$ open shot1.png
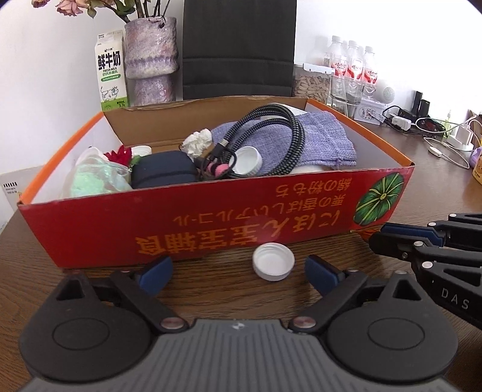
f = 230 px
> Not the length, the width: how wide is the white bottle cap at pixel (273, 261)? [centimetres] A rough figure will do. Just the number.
3
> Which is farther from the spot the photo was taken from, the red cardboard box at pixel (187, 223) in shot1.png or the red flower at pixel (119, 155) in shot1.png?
red flower
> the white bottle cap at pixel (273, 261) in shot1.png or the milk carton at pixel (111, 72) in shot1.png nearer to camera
white bottle cap
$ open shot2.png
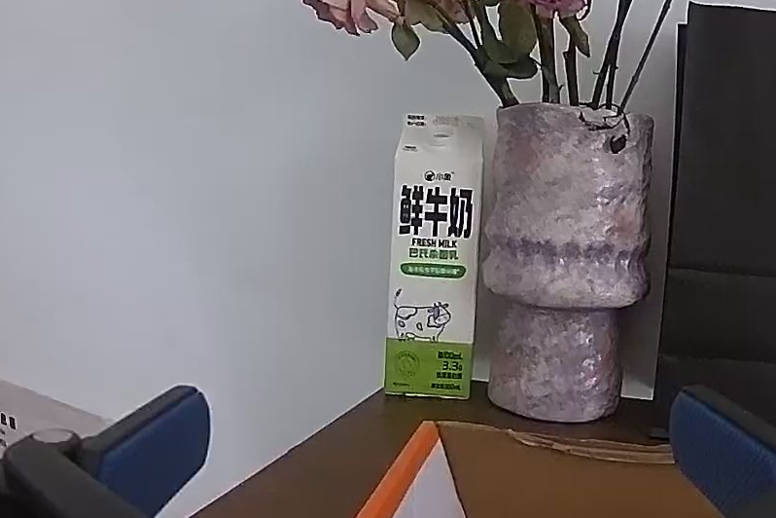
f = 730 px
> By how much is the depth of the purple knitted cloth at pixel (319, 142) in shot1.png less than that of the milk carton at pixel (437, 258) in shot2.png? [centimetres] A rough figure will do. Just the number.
38
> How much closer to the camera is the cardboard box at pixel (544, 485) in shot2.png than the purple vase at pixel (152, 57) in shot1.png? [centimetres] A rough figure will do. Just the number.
7
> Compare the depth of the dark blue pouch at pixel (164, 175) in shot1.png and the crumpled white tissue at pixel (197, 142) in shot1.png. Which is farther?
crumpled white tissue
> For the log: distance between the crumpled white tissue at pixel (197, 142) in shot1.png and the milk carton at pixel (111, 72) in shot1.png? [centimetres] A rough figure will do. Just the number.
40
